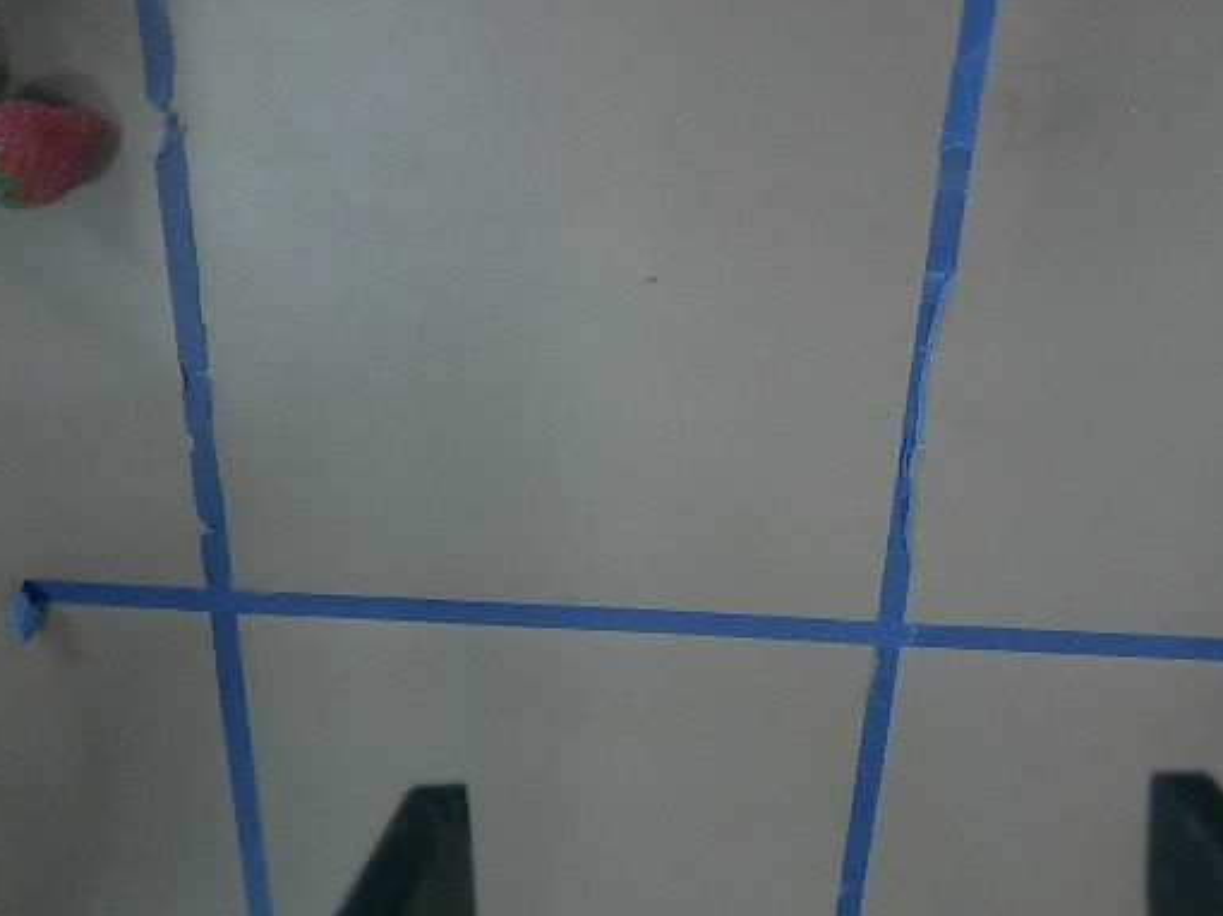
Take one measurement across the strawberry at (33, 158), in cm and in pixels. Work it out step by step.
Actual size ≈ 3.0 cm
Endpoints: (33, 101), (33, 205)
Size in pixels = 205 - 101 = 104 px
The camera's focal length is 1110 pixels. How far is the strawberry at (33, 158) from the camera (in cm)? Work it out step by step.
Depth = focal length × actual size / size in pixels = 1110 × 3.0 / 104 = 32.0 cm
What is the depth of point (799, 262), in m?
0.36
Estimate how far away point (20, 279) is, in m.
0.36
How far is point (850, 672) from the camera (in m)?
0.42
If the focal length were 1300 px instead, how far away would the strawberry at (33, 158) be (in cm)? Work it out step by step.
Depth = focal length × actual size / size in pixels = 1300 × 3.0 / 104 = 37.5 cm
